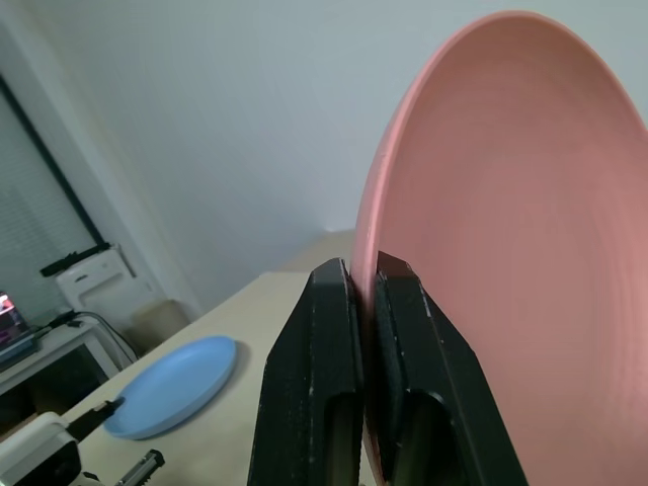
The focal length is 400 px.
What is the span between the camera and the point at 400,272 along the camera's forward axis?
7.8 centimetres

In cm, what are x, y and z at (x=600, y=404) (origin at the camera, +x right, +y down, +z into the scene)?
(11.2, 6.5, 15.7)

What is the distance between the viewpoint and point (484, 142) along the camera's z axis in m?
0.146

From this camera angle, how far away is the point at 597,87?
0.533ft

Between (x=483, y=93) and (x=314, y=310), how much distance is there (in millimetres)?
109

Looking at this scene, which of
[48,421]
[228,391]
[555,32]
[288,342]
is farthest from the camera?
[228,391]

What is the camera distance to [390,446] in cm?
6.6

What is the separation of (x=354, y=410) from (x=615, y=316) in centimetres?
16.9

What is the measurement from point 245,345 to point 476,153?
542 millimetres

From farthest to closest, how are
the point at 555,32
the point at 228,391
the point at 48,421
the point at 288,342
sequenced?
the point at 228,391
the point at 48,421
the point at 555,32
the point at 288,342

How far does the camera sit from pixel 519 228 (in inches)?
6.19

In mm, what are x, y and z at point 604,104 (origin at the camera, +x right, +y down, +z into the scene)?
(122, -58, 168)

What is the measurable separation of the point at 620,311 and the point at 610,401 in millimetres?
40

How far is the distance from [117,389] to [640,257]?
0.704 m

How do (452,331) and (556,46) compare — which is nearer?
(452,331)

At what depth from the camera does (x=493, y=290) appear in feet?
0.475

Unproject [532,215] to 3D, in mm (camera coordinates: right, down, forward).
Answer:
(87, -11, 162)

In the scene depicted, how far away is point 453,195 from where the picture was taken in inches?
5.39

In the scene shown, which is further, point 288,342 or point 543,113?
point 543,113

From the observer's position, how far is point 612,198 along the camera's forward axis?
179 millimetres

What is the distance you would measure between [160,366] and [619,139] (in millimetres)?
649

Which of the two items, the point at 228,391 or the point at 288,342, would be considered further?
the point at 228,391

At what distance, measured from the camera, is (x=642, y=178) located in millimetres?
180
